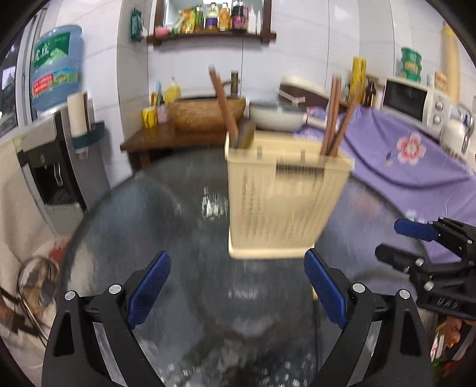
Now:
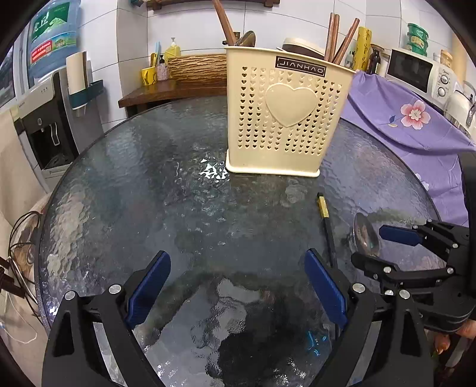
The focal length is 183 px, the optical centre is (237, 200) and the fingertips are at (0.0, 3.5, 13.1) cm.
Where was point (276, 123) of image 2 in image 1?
[275, 219]
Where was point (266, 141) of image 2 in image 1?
[265, 232]
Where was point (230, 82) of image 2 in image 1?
[231, 188]
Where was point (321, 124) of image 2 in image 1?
[317, 215]
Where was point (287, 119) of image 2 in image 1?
[285, 216]
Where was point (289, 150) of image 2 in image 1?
[287, 237]
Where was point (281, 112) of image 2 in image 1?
[279, 211]
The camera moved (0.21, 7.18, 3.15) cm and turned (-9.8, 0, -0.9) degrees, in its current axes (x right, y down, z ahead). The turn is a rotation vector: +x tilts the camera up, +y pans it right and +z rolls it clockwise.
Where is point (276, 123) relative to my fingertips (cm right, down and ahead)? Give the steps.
Match in image 1: (275, 219)
Lens distortion: too large to triangulate
Estimated depth ≈ 18.7 cm
Right of the camera ≈ 4.3 cm
Down from the camera ≈ -8.6 cm
From the fingertips = (right, down, depth) − fingertips = (4.3, -8.6, 18.7) − (0.0, 3.5, 13.1) = (4.3, -12.1, 5.6) cm
Would closing now pinch that exact spot? no
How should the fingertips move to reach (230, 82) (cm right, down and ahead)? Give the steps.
Match in image 1: (231, 188)
Lens distortion: too large to triangulate
Estimated depth ≈ 15.4 cm
Right of the camera ≈ -0.7 cm
Down from the camera ≈ -11.6 cm
From the fingertips = (right, down, depth) − fingertips = (-0.7, -11.6, 15.4) − (0.0, 3.5, 13.1) = (-0.7, -15.1, 2.3) cm
Would closing now pinch that exact spot? no
